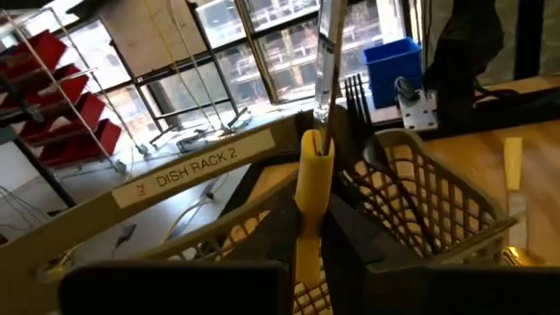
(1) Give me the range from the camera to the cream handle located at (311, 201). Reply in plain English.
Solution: Looks like 0.09 meters.
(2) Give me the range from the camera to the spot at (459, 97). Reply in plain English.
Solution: Looks like 0.44 meters.
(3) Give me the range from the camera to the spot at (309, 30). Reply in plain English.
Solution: Looks like 2.91 meters.
